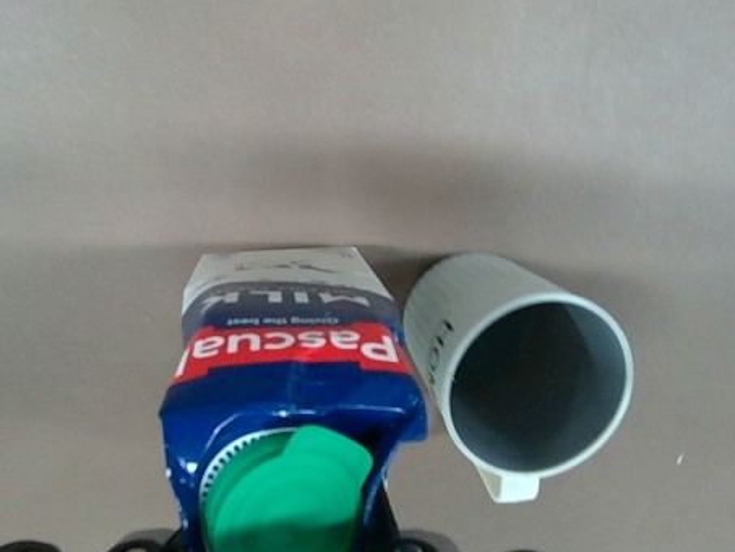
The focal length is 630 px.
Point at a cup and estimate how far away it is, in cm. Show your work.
Location: (534, 398)
Edge pixels: (449, 257), (586, 456)
Apparent span = sqrt((586 - 449)**2 + (456 - 257)**2) = 242 px
Physical span ~ 11.5 cm
Depth = focal length * physical span / apparent span = 630 * 11.5 / 242 = 29.9 cm
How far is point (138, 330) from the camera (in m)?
0.330
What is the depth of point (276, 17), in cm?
29.8
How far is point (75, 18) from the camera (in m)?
0.289
